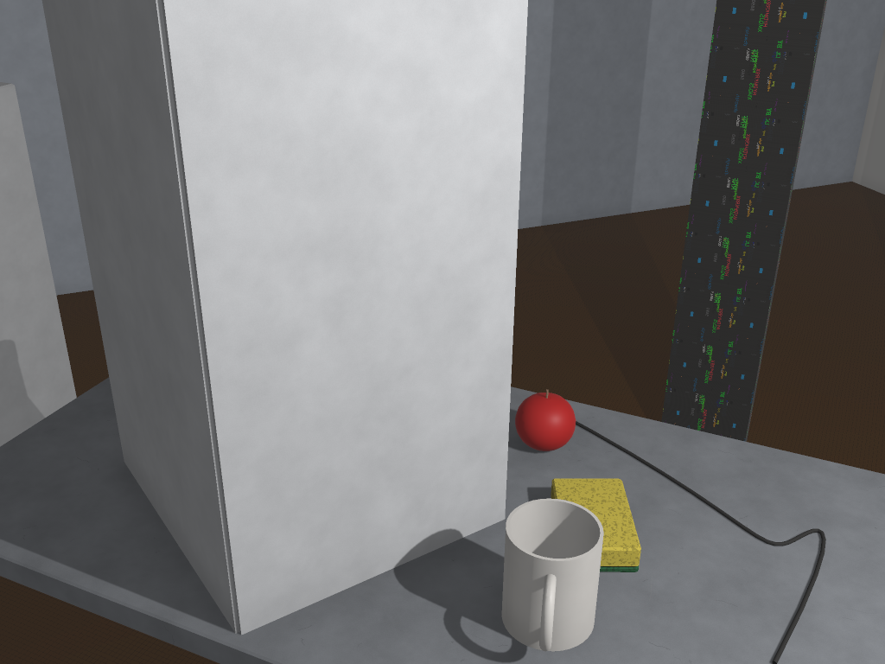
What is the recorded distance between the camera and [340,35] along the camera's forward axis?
668 millimetres

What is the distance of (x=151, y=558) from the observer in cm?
92.2

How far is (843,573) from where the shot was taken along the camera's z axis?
90.9 cm

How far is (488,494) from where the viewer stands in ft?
3.12

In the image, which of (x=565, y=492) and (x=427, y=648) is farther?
(x=565, y=492)

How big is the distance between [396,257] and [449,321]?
0.09 metres

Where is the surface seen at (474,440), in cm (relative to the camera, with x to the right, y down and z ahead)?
(3.0, 10.4, 90.7)

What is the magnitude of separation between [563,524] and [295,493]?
0.793 ft

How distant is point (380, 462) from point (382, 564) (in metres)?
0.12

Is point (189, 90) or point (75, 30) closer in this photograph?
point (189, 90)

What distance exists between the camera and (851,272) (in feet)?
12.01

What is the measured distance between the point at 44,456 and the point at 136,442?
0.545 ft

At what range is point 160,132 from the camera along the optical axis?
65.3 centimetres

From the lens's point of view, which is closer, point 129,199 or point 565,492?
point 129,199

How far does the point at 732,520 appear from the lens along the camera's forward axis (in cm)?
97.5

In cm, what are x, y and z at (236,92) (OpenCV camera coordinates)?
(-13.9, -16.2, 64.1)

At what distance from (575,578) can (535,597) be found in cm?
3.9

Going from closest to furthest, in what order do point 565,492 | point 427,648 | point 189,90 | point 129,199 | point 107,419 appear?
point 189,90, point 129,199, point 427,648, point 565,492, point 107,419

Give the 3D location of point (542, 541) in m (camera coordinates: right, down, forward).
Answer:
(0.091, 0.191, 0.866)

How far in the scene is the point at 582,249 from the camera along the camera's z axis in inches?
151.88

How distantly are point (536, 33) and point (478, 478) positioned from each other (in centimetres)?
308.3

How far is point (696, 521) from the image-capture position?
0.98m

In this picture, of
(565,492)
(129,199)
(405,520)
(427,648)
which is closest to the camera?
(129,199)
